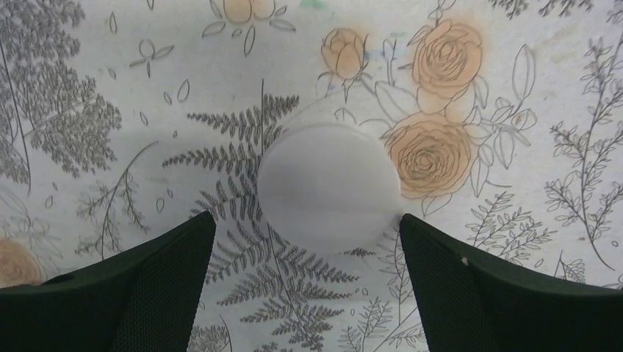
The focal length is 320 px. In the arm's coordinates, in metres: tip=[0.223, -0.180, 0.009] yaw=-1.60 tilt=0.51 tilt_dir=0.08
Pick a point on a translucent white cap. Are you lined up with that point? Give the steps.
Translucent white cap: at (330, 199)
Going straight down, the gripper lands at: (308, 218)
Error right in the image ≈ 0.010 m
Error up in the image ≈ 0.011 m
Image right, in the arm's axes = (cos(yaw), sin(yaw)) = (cos(-1.60), sin(-1.60)) = (-0.029, -1.000)
Image up, in the arm's axes = (-sin(yaw), cos(yaw)) = (1.000, -0.029)
Move = error right * image right + error up * image up = 0.010 * (-0.029, -1.000) + 0.011 * (1.000, -0.029) = (0.011, -0.010) m
Target = tip + move = (0.223, -0.180) + (0.011, -0.010) = (0.234, -0.190) m
Length of the move = sqrt(0.011^2 + (-0.010)^2) = 0.015 m
Lined up (within 0.02 m)? 0.015 < 0.02, so yes
